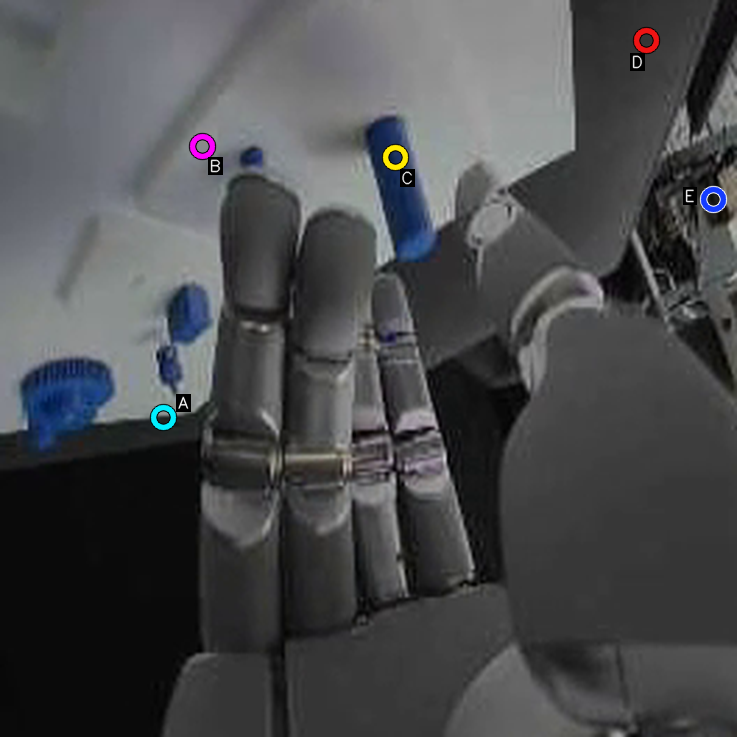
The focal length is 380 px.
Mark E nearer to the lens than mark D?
no
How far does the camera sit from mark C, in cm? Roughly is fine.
13 cm
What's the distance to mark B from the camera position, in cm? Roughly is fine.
12 cm
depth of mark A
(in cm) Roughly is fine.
37 cm
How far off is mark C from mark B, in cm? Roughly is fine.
7 cm
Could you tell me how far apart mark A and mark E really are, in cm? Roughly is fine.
158 cm
